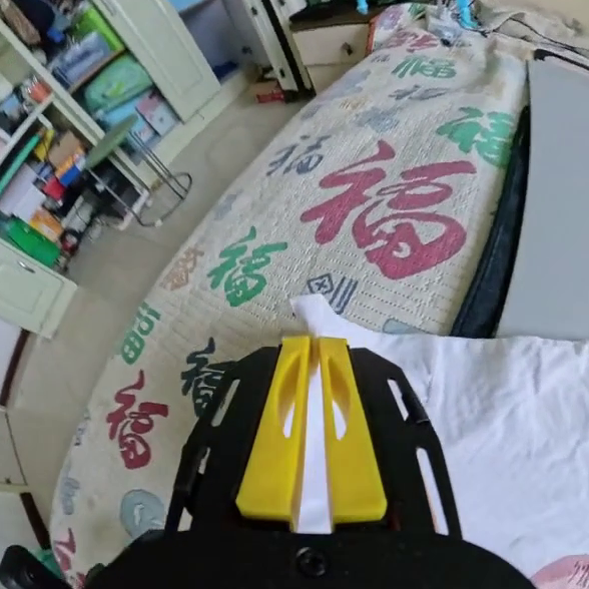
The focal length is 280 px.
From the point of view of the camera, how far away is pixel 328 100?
21.64 inches

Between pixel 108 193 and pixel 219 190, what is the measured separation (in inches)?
42.48

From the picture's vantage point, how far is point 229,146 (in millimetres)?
1955

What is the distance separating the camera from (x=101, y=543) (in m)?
0.228

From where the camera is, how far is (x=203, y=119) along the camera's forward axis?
7.425 ft

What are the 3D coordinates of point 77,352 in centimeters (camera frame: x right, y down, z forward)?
(-156.1, 33.4, 168.7)

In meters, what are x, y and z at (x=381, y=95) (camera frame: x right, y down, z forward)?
(0.158, -0.401, 0.483)

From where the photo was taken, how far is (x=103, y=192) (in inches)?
78.24

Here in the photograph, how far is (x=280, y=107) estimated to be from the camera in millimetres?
1979

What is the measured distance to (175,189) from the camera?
6.520 feet

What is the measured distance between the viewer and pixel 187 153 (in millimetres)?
2204

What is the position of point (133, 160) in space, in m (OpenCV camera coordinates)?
(-1.326, -1.146, 2.070)

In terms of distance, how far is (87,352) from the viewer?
1.625 meters

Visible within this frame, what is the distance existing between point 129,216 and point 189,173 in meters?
0.611
